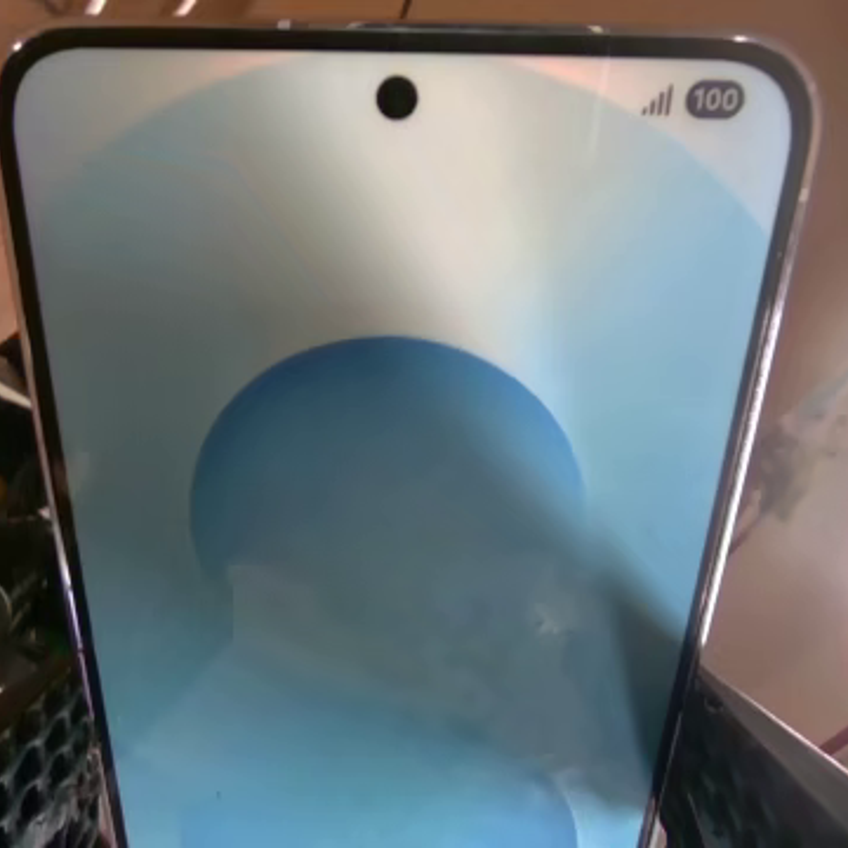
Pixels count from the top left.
Say how the jaws should travel, in their own frame, to arrive at the phone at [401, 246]. Tell me briefly.
Answer: Shift 0.2 centimetres right, 5.7 centimetres up and 0.3 centimetres back.
